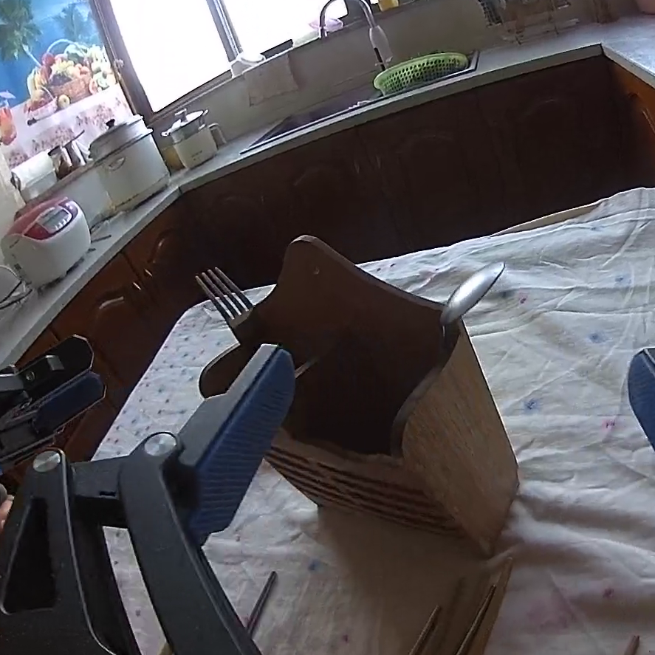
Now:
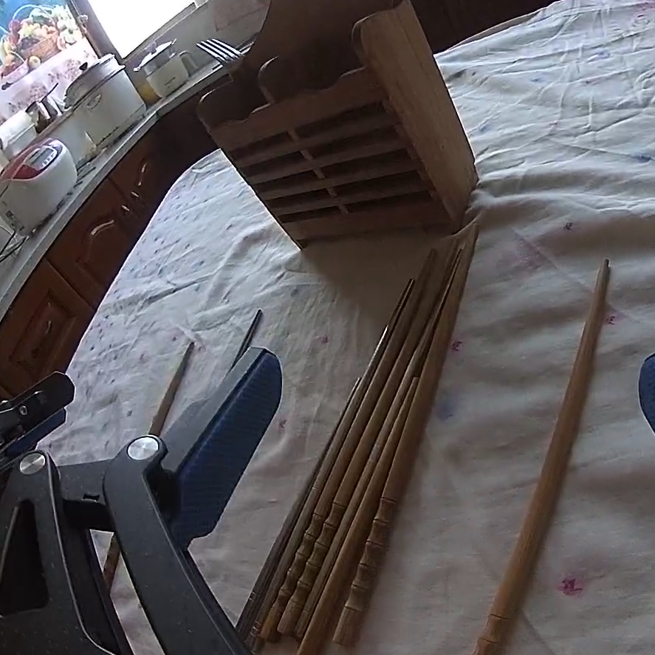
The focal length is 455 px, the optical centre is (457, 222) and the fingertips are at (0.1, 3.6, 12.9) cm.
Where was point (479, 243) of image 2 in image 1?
[511, 582]
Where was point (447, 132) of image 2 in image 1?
[489, 461]
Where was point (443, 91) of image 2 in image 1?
[492, 417]
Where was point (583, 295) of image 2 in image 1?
out of view
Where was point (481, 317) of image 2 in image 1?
out of view
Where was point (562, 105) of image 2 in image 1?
[623, 392]
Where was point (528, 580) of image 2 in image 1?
out of view
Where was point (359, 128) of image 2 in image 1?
[393, 492]
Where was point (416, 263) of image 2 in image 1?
[444, 588]
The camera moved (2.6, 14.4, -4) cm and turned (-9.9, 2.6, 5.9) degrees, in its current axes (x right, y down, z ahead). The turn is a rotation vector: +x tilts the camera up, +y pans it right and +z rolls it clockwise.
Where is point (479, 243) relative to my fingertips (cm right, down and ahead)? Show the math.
Same point in image 1: (511, 582)
Lens distortion: too large to triangulate
Estimated depth ≈ 26.0 cm
Right of the camera = (x - centre x) × depth / focal length = (479 - 457) × 26.0 / 455 = 1.3 cm
Down from the camera = (y - centre y) × depth / focal length = (243 - 222) × 26.0 / 455 = 1.2 cm
From the fingertips = (right, down, depth) - fingertips = (1.3, 1.2, 26.0) - (0.1, 3.6, 12.9) = (1.2, -2.4, 13.1) cm
Would closing now pinch that exact spot? no
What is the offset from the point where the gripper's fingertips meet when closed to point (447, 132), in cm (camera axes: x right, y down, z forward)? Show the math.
Same point in image 1: (489, 461)
Lens distortion: too large to triangulate
Estimated depth ≈ 27.3 cm
Right of the camera = (x - centre x) × depth / focal length = (447 - 457) × 27.3 / 455 = -0.6 cm
Down from the camera = (y - centre y) × depth / focal length = (132 - 222) × 27.3 / 455 = -5.4 cm
From the fingertips = (right, down, depth) - fingertips = (-0.6, -5.4, 27.3) - (0.1, 3.6, 12.9) = (-0.7, -9.0, 14.4) cm
Would closing now pinch that exact spot? no
